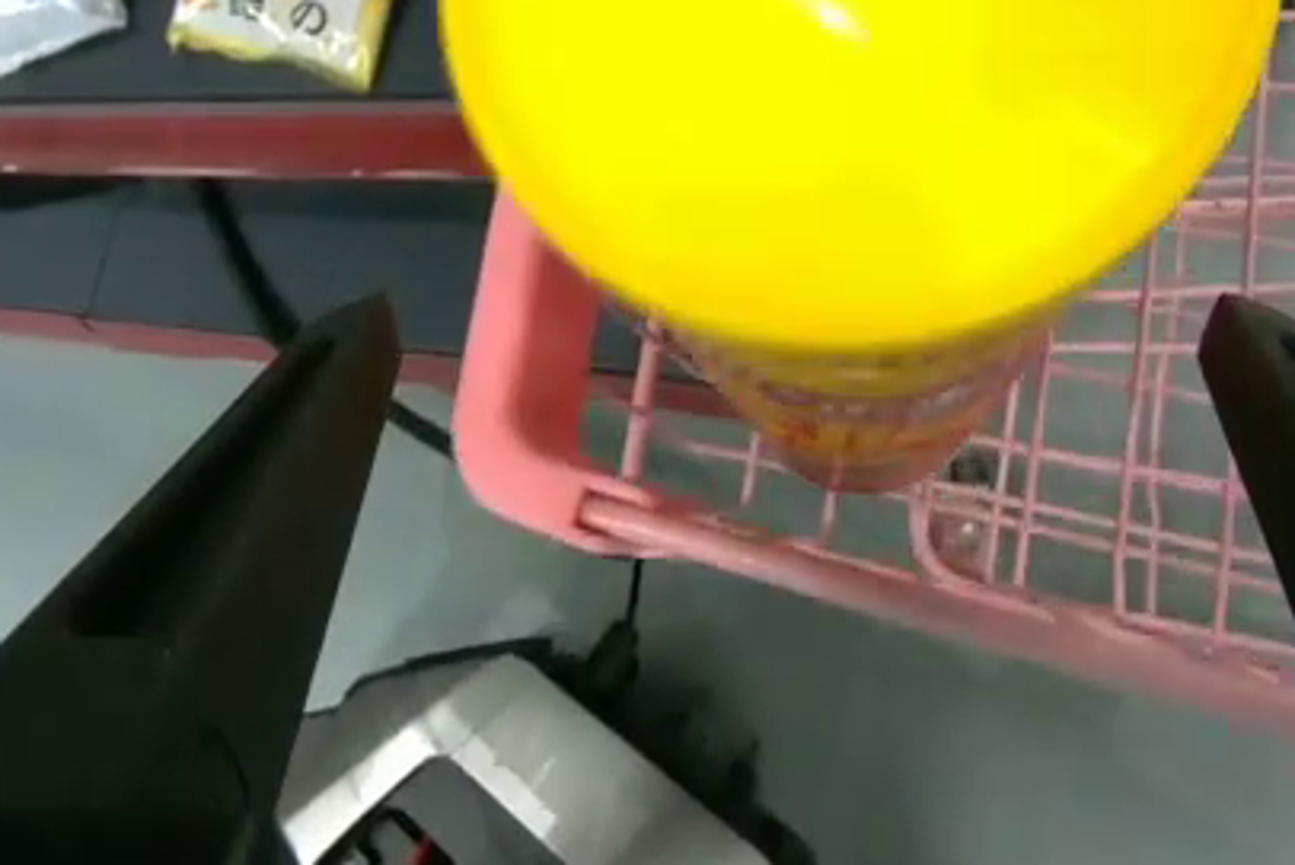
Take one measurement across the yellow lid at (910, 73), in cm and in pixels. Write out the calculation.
Physical size ≈ 6.6 cm
Edges: (451, 73), (1258, 73)
Size in the image = 1258 - 451 = 807 px
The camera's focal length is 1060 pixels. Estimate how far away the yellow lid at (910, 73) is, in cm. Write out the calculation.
Depth = focal length * physical size / size in the image = 1060 * 6.6 / 807 = 8.7 cm
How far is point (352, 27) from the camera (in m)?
0.500
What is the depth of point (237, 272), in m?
1.054
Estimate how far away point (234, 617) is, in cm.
8.3
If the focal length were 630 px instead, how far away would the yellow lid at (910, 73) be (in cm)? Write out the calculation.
Depth = focal length * physical size / size in the image = 630 * 6.6 / 807 = 5.2 cm
